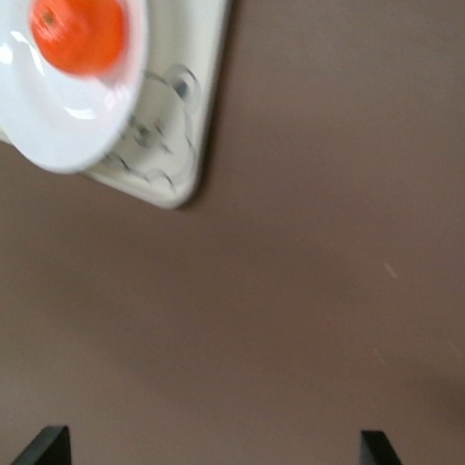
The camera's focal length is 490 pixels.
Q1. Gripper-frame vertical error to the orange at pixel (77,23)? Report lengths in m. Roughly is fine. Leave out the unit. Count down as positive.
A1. -0.22

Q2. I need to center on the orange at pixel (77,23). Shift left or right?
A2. left

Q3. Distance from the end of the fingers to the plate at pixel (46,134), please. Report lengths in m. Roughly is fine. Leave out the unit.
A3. 0.40

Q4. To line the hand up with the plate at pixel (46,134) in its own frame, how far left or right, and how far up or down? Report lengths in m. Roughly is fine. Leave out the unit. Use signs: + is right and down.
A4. -0.18, -0.15

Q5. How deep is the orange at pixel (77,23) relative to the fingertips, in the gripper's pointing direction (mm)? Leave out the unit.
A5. 239

